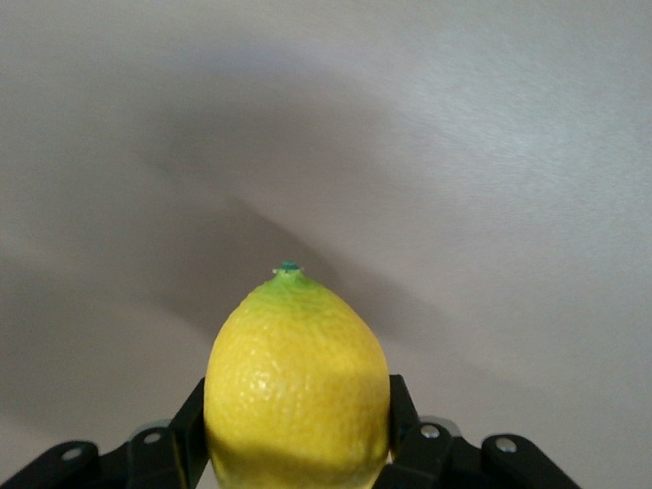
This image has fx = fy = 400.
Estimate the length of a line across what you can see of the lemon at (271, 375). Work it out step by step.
Actual size ~ 5.5 cm
Opposite edges: (206, 375), (388, 375)
Apparent size = 388 - 206 = 182 px
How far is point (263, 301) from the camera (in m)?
0.122
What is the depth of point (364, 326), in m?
0.129
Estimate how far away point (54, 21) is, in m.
0.158
